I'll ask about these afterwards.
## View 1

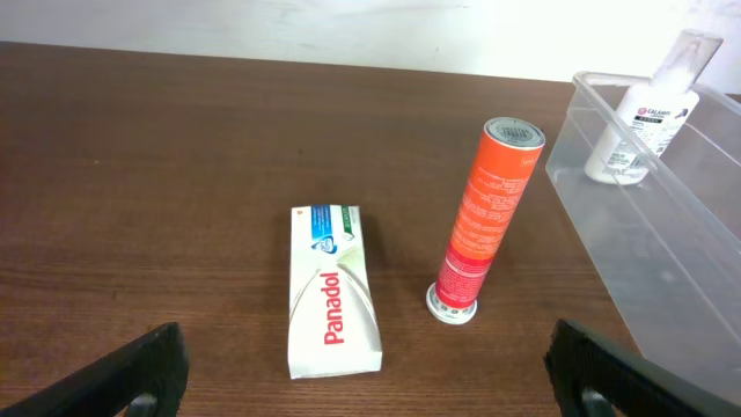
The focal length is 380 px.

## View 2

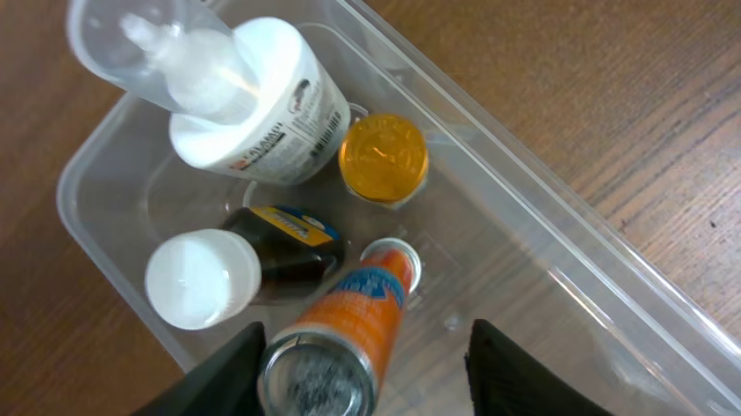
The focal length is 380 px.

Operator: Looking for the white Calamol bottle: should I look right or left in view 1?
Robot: right
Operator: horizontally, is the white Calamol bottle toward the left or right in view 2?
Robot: left
